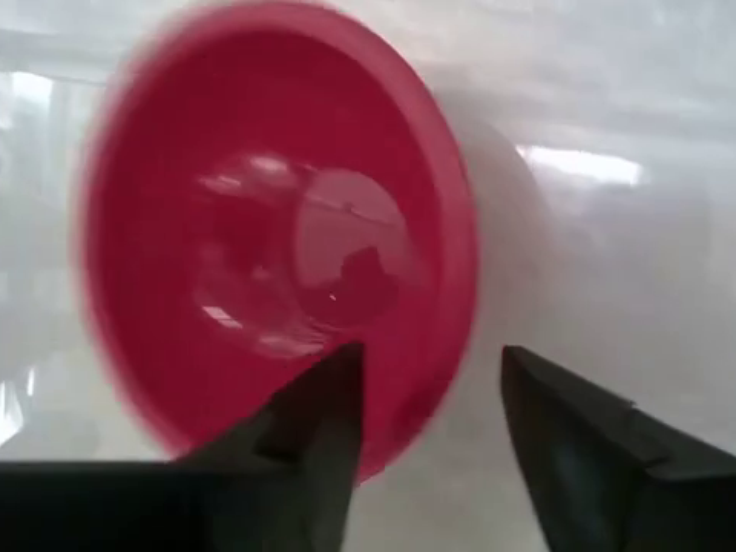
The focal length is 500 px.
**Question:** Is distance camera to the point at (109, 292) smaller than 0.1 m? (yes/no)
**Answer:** No

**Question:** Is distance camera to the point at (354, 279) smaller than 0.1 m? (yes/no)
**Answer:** No

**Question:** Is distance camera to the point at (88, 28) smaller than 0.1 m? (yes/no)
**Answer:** No

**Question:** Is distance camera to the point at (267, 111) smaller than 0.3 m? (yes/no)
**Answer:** Yes

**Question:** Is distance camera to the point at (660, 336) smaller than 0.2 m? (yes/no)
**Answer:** Yes

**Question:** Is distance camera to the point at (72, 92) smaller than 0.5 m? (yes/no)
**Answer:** Yes

